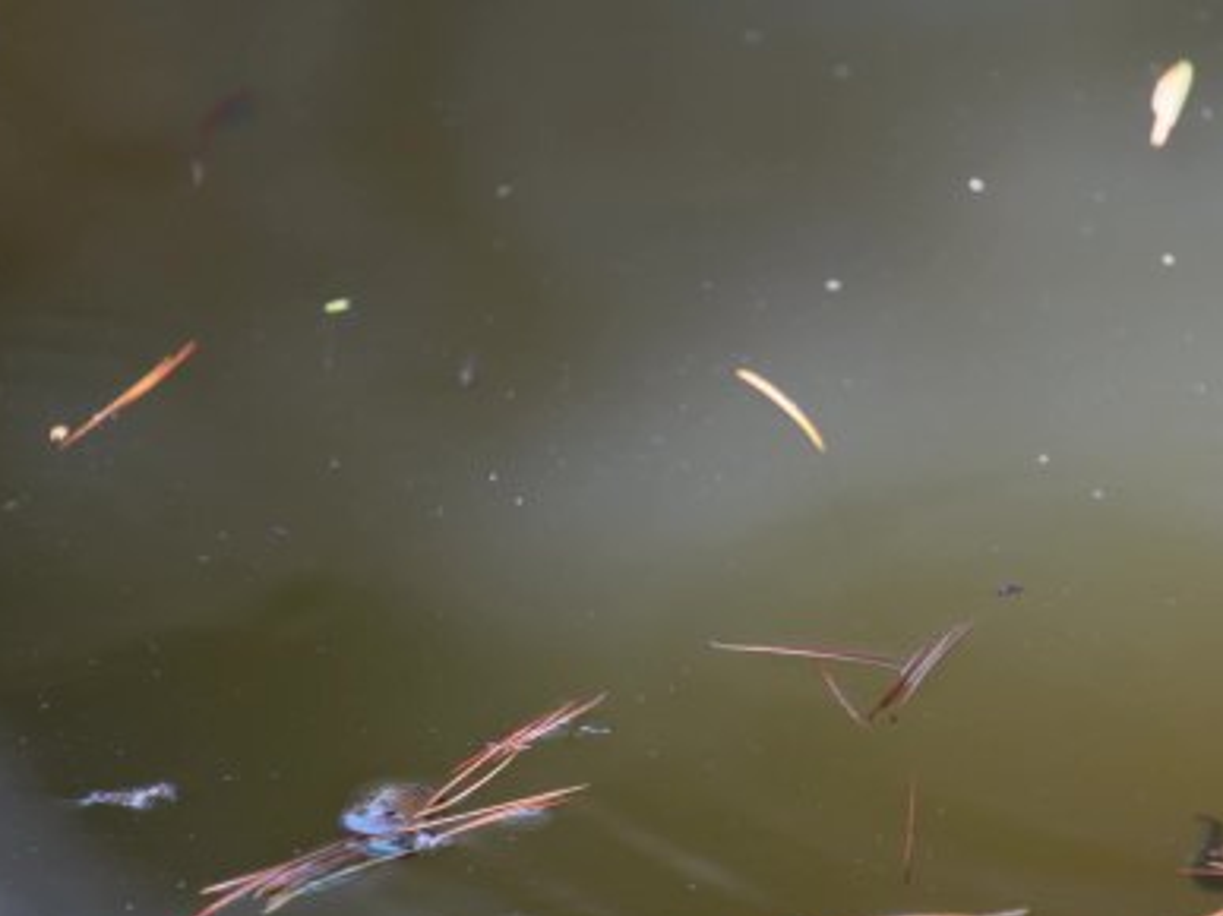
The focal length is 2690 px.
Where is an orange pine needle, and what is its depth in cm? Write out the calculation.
Pixel: (124, 399)
Edge pixels: (55, 443), (194, 349)
Size in pixels = sqrt((194 - 55)**2 + (443 - 349)**2) = 168 px
Real size ~ 4.3 cm
Distance = focal length * real size / size in pixels = 2690 * 4.3 / 168 = 68.9 cm
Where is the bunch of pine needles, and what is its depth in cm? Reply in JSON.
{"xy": [406, 822], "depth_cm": 66.7}
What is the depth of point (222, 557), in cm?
68.4
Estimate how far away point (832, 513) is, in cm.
69.8
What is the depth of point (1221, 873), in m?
0.664
